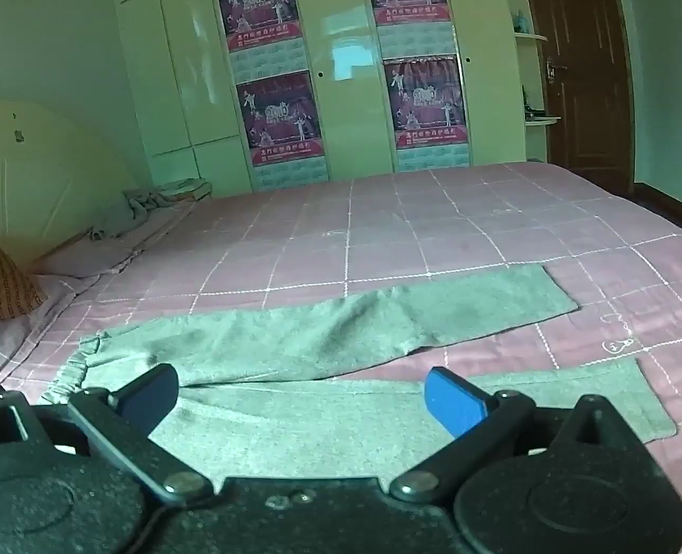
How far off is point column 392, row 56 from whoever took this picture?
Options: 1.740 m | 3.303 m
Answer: 1.740 m
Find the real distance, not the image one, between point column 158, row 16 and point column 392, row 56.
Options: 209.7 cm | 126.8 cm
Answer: 126.8 cm
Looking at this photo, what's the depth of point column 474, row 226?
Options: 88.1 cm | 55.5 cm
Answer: 88.1 cm
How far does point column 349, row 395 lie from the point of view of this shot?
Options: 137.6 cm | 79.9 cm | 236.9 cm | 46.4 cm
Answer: 46.4 cm
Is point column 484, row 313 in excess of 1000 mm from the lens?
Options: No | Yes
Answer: No
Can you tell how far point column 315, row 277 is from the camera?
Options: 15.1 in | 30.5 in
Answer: 30.5 in
